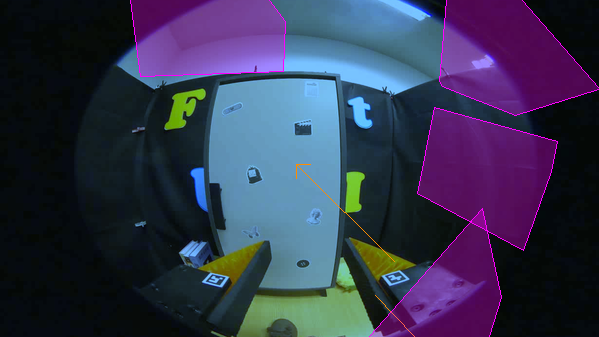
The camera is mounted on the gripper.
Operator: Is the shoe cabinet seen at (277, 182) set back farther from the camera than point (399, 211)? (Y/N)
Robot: N
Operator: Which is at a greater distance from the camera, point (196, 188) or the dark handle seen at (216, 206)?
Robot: point (196, 188)
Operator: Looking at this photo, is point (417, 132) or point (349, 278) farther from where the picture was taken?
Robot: point (417, 132)
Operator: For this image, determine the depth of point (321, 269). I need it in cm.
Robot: 42.2
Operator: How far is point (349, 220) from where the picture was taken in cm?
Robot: 102.7
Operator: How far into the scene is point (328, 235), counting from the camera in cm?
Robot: 40.9
